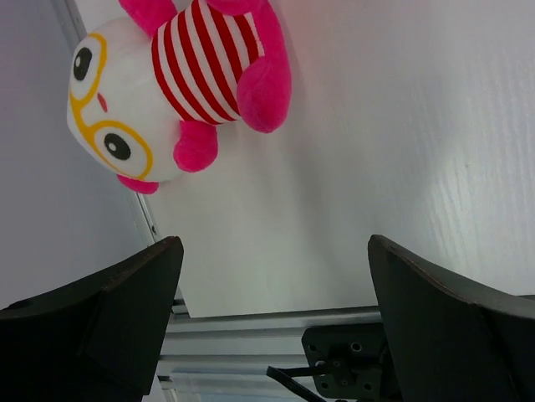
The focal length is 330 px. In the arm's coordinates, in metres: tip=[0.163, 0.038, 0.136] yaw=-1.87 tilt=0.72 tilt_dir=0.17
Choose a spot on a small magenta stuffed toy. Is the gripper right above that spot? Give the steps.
Small magenta stuffed toy: pixel (159, 79)
Going straight down, the gripper lands at: (332, 190)
Offset right in the image ≈ -0.101 m
Offset up in the image ≈ 0.082 m
Image right, in the arm's axes = (cos(yaw), sin(yaw)) = (cos(-1.87), sin(-1.87)) = (-0.295, -0.956)
Image up, in the arm's axes = (-sin(yaw), cos(yaw)) = (0.956, -0.295)
Move = offset right × image right + offset up × image up = -0.101 × (-0.295, -0.956) + 0.082 × (0.956, -0.295) = (0.108, 0.072) m
Target = tip + move = (0.163, 0.038) + (0.108, 0.072) = (0.271, 0.110) m
Distance to move = √(0.108² + 0.072²) = 0.130 m
Lined up (within 0.02 m)? 0.130 ≥ 0.02, so no
